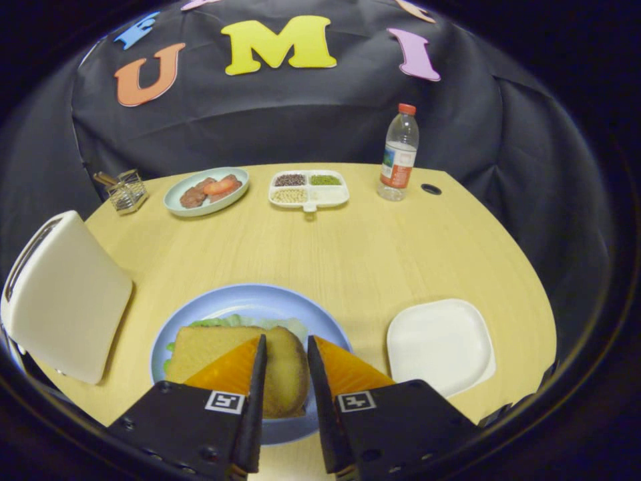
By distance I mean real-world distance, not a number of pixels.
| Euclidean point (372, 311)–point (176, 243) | 33.4 cm |
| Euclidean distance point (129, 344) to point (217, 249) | 22.0 cm |
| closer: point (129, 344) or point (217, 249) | point (129, 344) |
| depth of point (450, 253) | 31.6 cm |
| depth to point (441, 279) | 27.4 cm |
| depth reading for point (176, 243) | 31.5 cm |
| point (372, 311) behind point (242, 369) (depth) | 14.8 cm |
